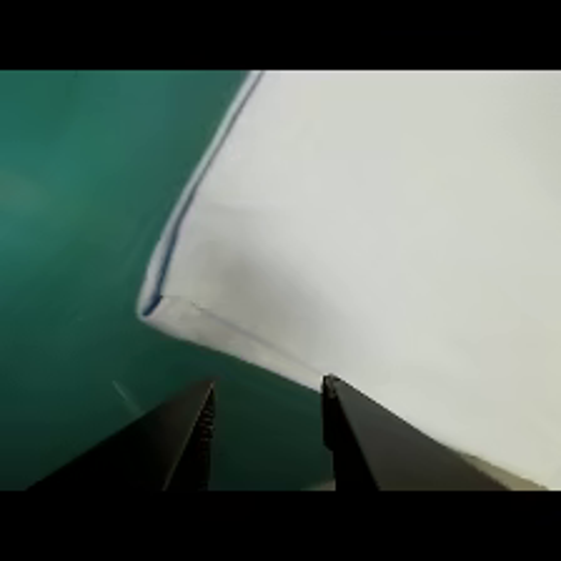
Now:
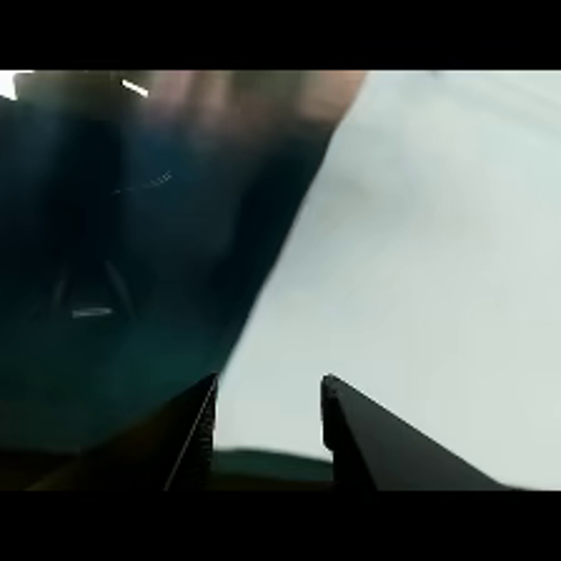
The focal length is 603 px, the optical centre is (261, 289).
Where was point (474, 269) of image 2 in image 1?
[473, 257]
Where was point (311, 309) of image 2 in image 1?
[333, 284]
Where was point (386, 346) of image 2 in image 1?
[387, 343]
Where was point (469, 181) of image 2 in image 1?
[490, 152]
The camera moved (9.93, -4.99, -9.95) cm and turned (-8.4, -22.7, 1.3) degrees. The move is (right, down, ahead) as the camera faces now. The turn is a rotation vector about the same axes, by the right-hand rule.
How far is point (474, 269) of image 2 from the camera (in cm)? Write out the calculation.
Match in image 1: (473, 257)
Lens distortion: small
Without the rotation = (473, 257) rotated by (8.4, 22.7, -1.3) degrees = (813, 135)
Shift in x = 813 - 474 = 339 px
Pixels from centre = 813 - 261 = 552 px
Depth = (focal length · move right - pixels from centre · move ahead) / shift = (603 · 9.93 - 552 · (-9.95)) / 339 = (5987.79 - (-5492.4)) / 339 = 11480.19 / 339 = 33.9 cm
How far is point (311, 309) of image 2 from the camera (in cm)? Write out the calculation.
Match in image 1: (333, 284)
Lens distortion: small
Without the rotation = (333, 284) rotated by (8.4, 22.7, -1.3) degrees = (604, 182)
Shift in x = 604 - 311 = 293 px
Pixels from centre = 604 - 261 = 343 px
Depth = (focal length · move right - pixels from centre · move ahead) / shift = (603 · 9.93 - 343 · (-9.95)) / 293 = (5987.79 - (-3412.85)) / 293 = 9400.64 / 293 = 32.1 cm
